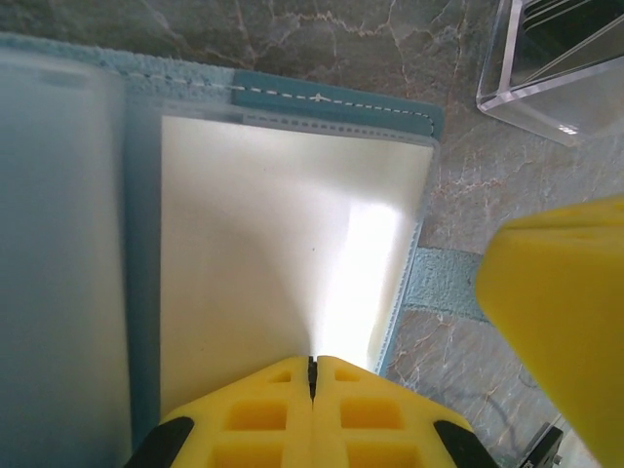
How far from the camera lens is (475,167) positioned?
0.139 meters

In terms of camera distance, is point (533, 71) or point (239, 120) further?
point (533, 71)

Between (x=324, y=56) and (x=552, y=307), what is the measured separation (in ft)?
0.215

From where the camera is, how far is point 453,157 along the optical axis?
0.128 m

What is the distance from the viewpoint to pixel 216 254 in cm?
6.7

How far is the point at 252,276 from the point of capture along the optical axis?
0.073 meters

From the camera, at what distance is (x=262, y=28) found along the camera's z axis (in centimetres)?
7.2

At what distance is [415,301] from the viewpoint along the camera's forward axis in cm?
10.0

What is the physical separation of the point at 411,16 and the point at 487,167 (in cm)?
7.1

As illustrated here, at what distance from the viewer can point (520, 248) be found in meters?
0.068

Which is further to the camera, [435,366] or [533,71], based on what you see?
[435,366]

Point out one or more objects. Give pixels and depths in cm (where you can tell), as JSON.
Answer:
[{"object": "clear plastic box", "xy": [556, 58]}, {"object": "cream card leaf", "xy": [282, 244], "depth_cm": 7.6}]

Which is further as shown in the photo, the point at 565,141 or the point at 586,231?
the point at 565,141

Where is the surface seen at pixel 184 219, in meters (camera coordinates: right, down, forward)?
(-0.020, -0.002, 0.061)

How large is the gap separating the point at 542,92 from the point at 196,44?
4.19 inches

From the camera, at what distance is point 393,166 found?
8.7 centimetres

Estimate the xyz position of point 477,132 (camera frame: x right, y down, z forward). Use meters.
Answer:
(0.059, -0.036, 0.133)

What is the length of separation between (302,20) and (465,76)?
0.066 metres
